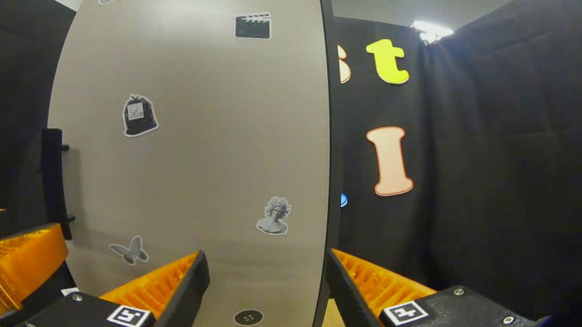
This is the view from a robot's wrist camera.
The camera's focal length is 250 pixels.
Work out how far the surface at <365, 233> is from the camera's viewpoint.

853 mm

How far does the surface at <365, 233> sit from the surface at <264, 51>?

803 mm

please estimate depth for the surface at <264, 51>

259 mm

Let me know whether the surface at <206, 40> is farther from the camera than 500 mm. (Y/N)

N

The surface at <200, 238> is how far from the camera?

244 mm

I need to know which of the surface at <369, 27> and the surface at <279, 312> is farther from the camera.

The surface at <369, 27>

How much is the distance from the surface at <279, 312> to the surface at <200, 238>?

169 mm

